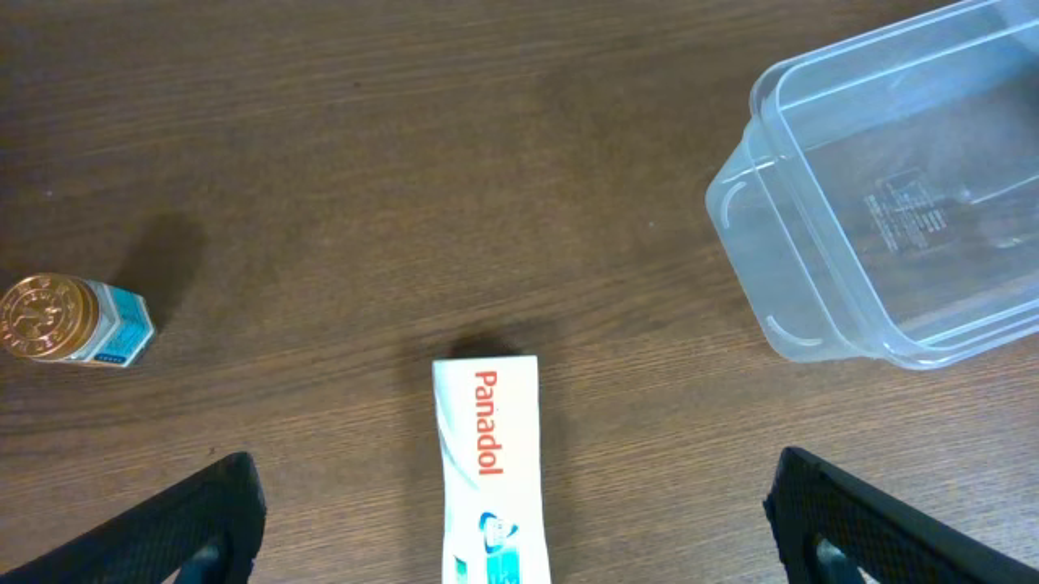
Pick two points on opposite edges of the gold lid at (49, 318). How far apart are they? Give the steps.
Physical span ≈ 3.8 cm
Edges: (49, 274), (49, 359)
Span in pixels = 359 - 274 = 85 px
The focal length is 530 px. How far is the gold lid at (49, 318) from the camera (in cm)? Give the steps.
Depth = focal length * physical span / span in pixels = 530 * 3.8 / 85 = 23.7 cm
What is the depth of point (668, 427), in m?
0.274
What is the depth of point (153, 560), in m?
0.068
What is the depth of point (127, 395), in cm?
27.3
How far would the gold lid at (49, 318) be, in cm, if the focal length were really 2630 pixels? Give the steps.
Depth = focal length * physical span / span in pixels = 2630 * 3.8 / 85 = 117.6 cm
